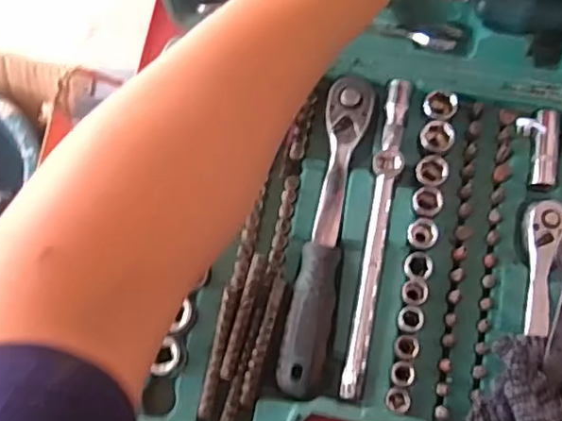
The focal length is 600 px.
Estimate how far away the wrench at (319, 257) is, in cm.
45.5
